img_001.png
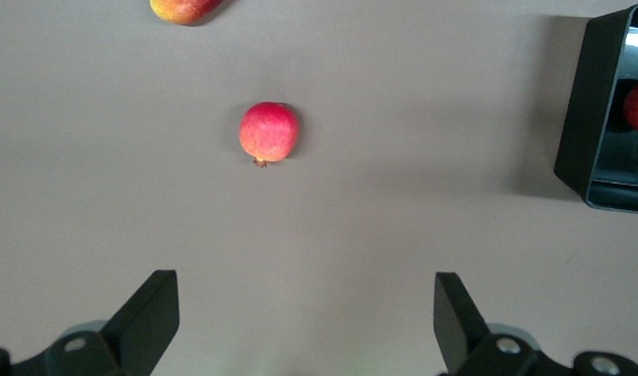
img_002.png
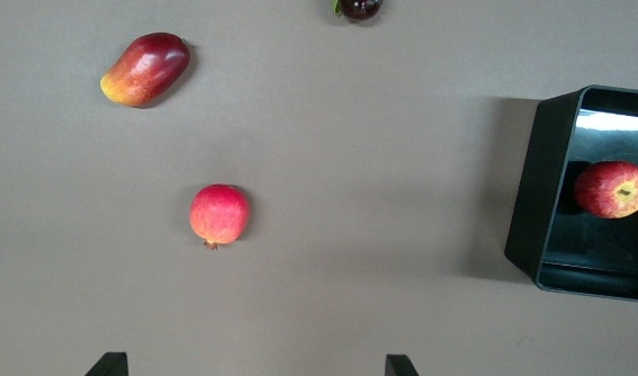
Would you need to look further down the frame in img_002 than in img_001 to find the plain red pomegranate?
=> Yes
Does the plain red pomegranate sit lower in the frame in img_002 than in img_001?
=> Yes
